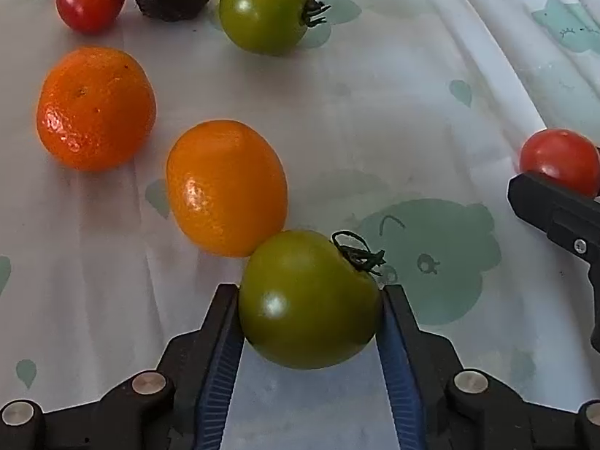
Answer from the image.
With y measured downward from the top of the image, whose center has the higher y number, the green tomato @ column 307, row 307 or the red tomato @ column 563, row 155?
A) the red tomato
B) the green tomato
B

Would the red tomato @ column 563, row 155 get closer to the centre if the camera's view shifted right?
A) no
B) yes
B

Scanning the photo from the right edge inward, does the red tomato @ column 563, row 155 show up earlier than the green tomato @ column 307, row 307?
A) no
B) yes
B

